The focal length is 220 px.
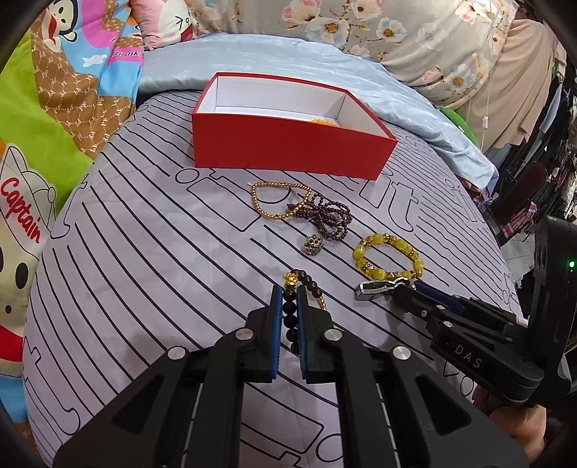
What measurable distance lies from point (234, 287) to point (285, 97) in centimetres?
32.2

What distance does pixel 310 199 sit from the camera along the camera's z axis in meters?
0.23

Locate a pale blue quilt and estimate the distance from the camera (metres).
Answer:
[288, 58], 0.554 metres

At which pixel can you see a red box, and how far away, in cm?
(284, 143), 21.3 cm

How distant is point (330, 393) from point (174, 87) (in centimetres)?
51.3

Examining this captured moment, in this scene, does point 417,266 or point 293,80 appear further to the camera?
point 293,80

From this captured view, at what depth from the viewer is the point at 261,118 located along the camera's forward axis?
0.605 feet

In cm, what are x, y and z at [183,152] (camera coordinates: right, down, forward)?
(-12.5, -9.7, 23.0)

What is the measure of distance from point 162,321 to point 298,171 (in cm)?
20.5

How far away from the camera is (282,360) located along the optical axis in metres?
0.13

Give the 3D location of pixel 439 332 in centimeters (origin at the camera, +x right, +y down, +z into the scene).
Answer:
(9.2, 6.0, 10.2)

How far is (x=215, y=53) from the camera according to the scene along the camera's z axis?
0.45m

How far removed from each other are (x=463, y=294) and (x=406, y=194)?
0.16 metres

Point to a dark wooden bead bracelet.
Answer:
(290,317)

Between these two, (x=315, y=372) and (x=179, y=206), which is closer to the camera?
(x=315, y=372)

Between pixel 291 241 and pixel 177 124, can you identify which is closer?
pixel 291 241

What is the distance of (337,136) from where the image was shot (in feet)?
0.69

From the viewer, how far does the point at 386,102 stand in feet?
1.54

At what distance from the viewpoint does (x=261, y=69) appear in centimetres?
39.8

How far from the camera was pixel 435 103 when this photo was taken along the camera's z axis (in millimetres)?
949
